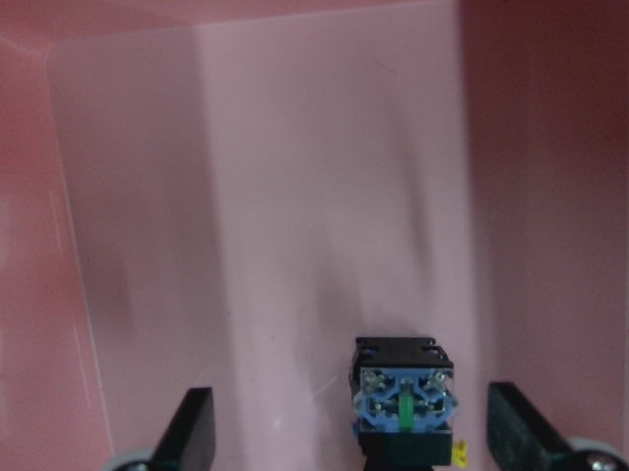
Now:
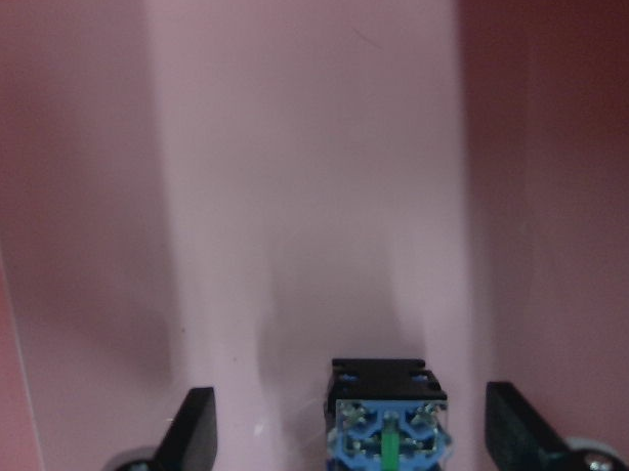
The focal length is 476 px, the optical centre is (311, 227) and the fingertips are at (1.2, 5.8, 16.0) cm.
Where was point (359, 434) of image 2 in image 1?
[380, 397]
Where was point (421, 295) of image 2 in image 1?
[432, 285]
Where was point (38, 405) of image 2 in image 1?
[105, 378]
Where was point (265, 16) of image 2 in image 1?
[298, 50]
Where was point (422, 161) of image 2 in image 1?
[431, 170]
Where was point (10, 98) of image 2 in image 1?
[87, 123]
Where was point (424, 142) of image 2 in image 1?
[433, 154]
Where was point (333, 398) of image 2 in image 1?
[357, 367]
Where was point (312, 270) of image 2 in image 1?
[339, 265]
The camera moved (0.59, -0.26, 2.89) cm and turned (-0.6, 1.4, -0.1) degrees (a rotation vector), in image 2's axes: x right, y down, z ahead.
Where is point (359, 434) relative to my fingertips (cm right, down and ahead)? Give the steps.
In image 1: (380, 397)
Lens distortion: small
Without the rotation = (380, 397) rotated by (0.6, -1.4, 0.1) degrees = (368, 391)
Parallax in y = 391 - 434 = -43 px
Pixels from centre = 391 - 227 = 164 px
Depth = (focal length * move down - pixels from centre * move ahead) / parallax = (476 * (-0.26) - 164 * 2.89) / (-43) = (-123.76 - 473.96) / (-43) = -597.72 / (-43) = 13.9 cm
Right of the camera = (x - centre x) * depth / focal length = (359 - 311) * 13.9 / 476 = 1.4 cm
Down from the camera = (y - centre y) * depth / focal length = (434 - 227) * 13.9 / 476 = 6.0 cm
From the fingertips = (right, down, depth) - fingertips = (1.4, 6.0, 13.9) - (1.2, 5.8, 16.0) = (0.2, 0.2, -2.1) cm
Would closing now pinch that exact spot? yes
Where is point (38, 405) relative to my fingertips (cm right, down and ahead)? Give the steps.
In image 1: (105, 378)
Lens distortion: small
Without the rotation = (105, 378) rotated by (0.6, -1.4, 0.1) degrees = (91, 374)
Parallax in x = 91 - 38 = 53 px
Pixels from centre = 91 - 311 = -220 px
Depth = (focal length * move right - pixels from centre * move ahead) / parallax = (476 * 0.59 - (-220) * 2.89) / 53 = (280.84 - (-635.8)) / 53 = 916.64 / 53 = 17.3 cm
Right of the camera = (x - centre x) * depth / focal length = (38 - 311) * 17.3 / 476 = -9.9 cm
Down from the camera = (y - centre y) * depth / focal length = (405 - 227) * 17.3 / 476 = 6.5 cm
From the fingertips = (right, down, depth) - fingertips = (-9.9, 6.5, 17.3) - (1.2, 5.8, 16.0) = (-11.1, 0.7, 1.3) cm
Would closing now pinch that exact spot? no
